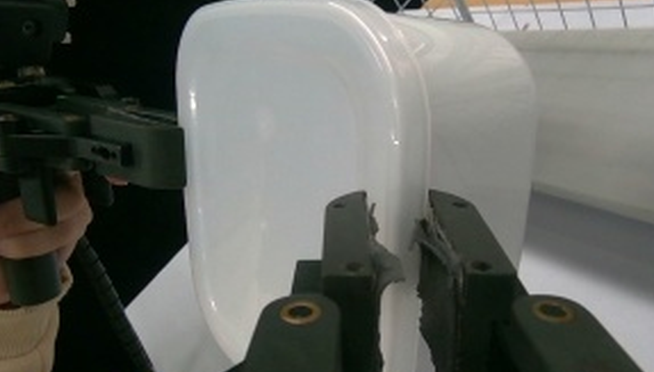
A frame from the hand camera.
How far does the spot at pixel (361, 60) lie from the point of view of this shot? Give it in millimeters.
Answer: around 103 millimeters
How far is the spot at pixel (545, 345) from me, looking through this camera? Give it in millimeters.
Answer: around 59 millimeters
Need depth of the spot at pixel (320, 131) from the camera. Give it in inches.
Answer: around 5.3 inches
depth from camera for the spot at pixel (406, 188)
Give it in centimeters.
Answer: around 9.9 centimeters
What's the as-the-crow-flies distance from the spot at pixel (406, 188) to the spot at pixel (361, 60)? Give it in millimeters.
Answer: around 28 millimeters
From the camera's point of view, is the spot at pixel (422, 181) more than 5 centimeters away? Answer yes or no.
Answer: yes
